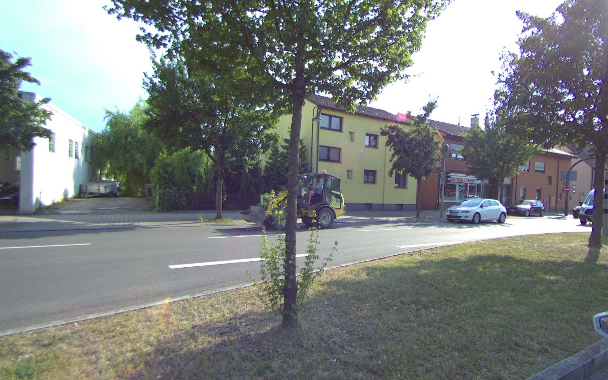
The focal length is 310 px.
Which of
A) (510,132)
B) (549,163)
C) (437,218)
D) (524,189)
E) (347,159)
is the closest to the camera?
(510,132)

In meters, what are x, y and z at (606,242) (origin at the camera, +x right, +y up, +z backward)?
(9.53, -1.54, -9.90)

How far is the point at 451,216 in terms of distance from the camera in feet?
62.3

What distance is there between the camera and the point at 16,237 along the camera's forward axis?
8534 millimetres

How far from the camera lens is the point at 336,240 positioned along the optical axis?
9594 mm

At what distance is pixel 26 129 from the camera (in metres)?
11.7

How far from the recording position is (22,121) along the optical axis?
11028 millimetres

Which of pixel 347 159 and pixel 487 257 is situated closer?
pixel 487 257

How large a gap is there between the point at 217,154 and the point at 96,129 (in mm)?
13505

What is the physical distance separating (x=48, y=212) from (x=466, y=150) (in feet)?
93.0

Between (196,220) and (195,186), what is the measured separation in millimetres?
5380

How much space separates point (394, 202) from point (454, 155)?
8932 millimetres

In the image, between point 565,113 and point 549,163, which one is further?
point 549,163

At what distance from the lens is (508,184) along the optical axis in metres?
35.0

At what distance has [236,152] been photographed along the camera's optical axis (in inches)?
579

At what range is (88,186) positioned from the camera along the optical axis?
21.2 meters

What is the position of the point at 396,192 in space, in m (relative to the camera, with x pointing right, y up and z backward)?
(7.57, -0.03, -26.24)

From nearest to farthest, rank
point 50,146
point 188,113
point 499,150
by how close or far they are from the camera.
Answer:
point 188,113 → point 50,146 → point 499,150

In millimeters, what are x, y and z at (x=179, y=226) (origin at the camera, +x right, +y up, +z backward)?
(-4842, -1257, -11874)

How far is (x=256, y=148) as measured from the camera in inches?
607

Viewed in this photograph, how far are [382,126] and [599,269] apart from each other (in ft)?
52.0

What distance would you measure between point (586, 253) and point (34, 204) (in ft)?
67.8

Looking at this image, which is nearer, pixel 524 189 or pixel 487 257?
pixel 487 257
